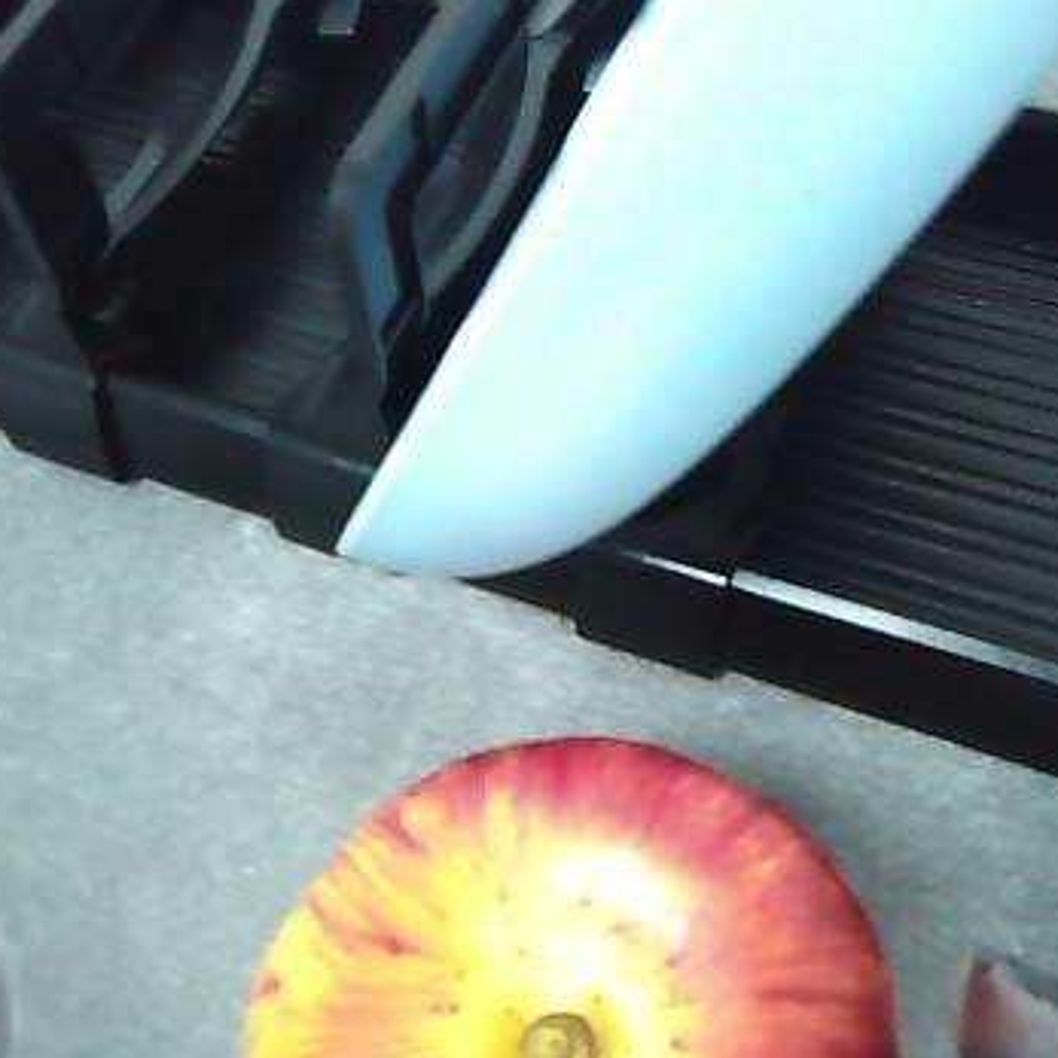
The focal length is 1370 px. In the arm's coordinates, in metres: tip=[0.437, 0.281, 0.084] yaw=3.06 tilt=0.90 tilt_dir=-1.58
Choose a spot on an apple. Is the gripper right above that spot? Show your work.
Apple: at (568, 1047)
Spot straight below the gripper: (492, 986)
Gap right in the picture ~ 0.006 m
Gap up in the picture ~ -0.005 m
Picture right, in the arm's axes = (cos(yaw), sin(yaw)) = (cos(3.06), sin(3.06)) = (-0.997, 0.082)
Picture up, in the arm's axes = (-sin(yaw), cos(yaw)) = (-0.082, -0.997)
Move = gap right * picture right + gap up * picture up = 0.006 * (-0.997, 0.082) + (-0.005) * (-0.082, -0.997) = (-0.006, 0.005) m
Goal = tip + move = (0.437, 0.281) + (-0.006, 0.005) = (0.431, 0.286) m
Distance to move = sqrt((-0.006)**2 + 0.005**2) = 0.008 m
Lined up (within 0.02 m)? 0.008 < 0.02, so yes
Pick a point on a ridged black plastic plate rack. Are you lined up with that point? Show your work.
Ridged black plastic plate rack: at (1019, 577)
Spot straight below the gripper: (492, 986)
Gap right in the picture ~ 0.076 m
Gap up in the picture ~ 0.081 m
Picture right, in the arm's axes = (cos(yaw), sin(yaw)) = (cos(3.06), sin(3.06)) = (-0.997, 0.082)
Picture up, in the arm's axes = (-sin(yaw), cos(yaw)) = (-0.082, -0.997)
Move = gap right * picture right + gap up * picture up = 0.076 * (-0.997, 0.082) + 0.081 * (-0.082, -0.997) = (-0.082, -0.075) m
Goal = tip + move = (0.437, 0.281) + (-0.082, -0.075) = (0.355, 0.206) m
Distance to move = sqrt((-0.082)**2 + (-0.075)**2) = 0.111 m
Lined up (within 0.02 m)? 0.111 >= 0.02, so no
